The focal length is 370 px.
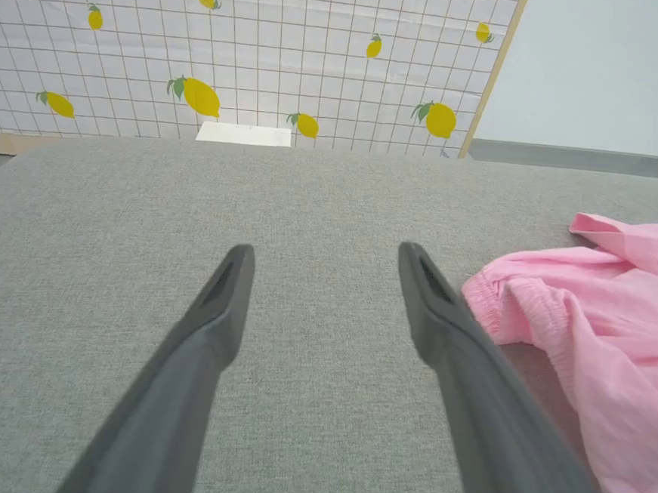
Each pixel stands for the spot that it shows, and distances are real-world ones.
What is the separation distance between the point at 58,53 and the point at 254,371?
33.80 inches

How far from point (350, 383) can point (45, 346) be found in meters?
0.180

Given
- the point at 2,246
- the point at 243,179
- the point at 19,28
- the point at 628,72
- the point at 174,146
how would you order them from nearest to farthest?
the point at 2,246, the point at 243,179, the point at 174,146, the point at 19,28, the point at 628,72

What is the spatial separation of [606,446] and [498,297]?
92 millimetres

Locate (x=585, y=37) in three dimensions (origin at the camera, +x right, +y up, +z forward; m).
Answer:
(0.641, 0.525, 0.920)

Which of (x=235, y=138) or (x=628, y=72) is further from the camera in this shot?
(x=628, y=72)

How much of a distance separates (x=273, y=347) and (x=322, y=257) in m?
0.082

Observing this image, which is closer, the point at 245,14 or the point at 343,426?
the point at 343,426

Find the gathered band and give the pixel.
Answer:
[509, 303]

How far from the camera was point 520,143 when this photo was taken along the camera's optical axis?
1123 mm

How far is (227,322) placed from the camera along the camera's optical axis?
0.281ft

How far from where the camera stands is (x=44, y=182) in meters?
0.322

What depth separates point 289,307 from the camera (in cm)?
24.8

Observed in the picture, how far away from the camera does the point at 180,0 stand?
66.9 cm

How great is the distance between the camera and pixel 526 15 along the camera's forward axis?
87.4cm

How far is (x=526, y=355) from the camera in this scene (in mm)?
243

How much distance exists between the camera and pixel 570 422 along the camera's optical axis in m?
0.215

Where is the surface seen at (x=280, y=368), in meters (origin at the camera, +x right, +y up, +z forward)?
(-0.029, -0.070, 0.219)
